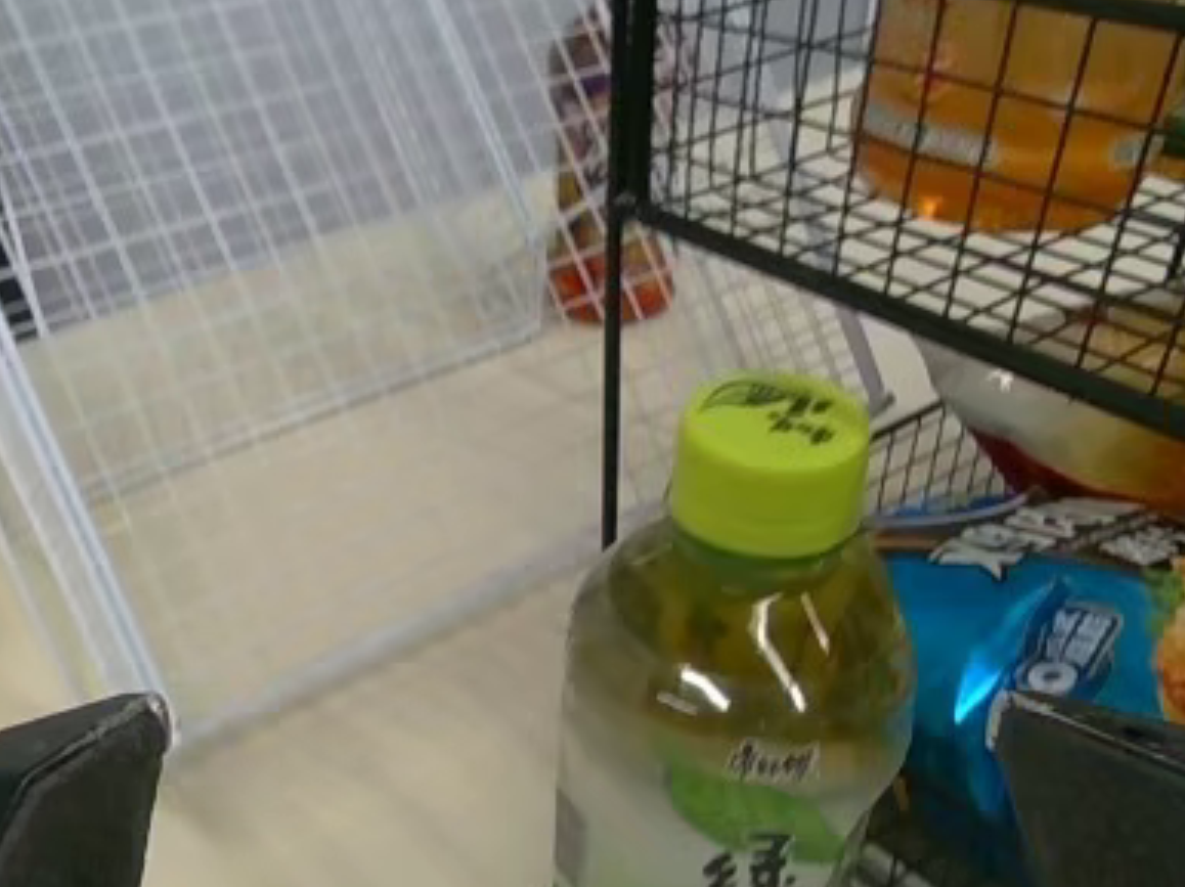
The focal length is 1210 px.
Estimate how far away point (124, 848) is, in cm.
8.9
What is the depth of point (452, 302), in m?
0.575
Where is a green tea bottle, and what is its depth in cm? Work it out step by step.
Pixel: (738, 661)
Endpoints: (562, 715), (905, 736)
Size in pixels = √((905 − 562)² + (736 − 715)²) = 344 px
True size ≈ 6.2 cm
Distance = focal length × true size ÷ size in pixels = 1210 × 6.2 ÷ 344 = 21.8 cm
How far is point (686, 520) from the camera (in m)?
0.204
